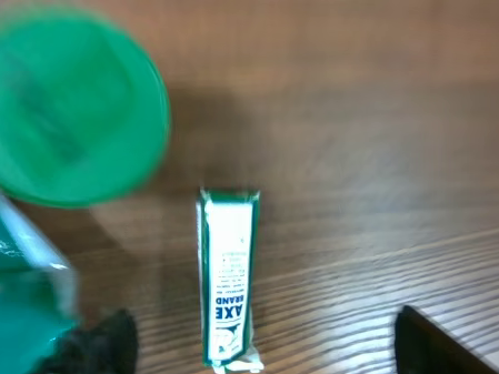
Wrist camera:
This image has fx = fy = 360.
Question: If the photo is rotated 90 degrees clockwise, which ends up farther right: the round green lid or the packet at (228,209)?
A) the packet
B) the round green lid
Answer: B

Question: From which side of the photo should a sideways-moving cover start so that the packet at (228,209) stays visible longer than the round green lid, left or right?
A) left
B) right
Answer: A

Question: Going sideways from the right border of the picture to the round green lid, would the path cross the packet at (228,209)'s horizontal position?
A) no
B) yes
Answer: B

Question: Does the packet at (228,209) fail to be nearer the camera than the round green lid?
A) no
B) yes
Answer: B

Question: Would the round green lid need a longer hook than the packet at (228,209) to pull it in to the camera?
A) no
B) yes
Answer: A

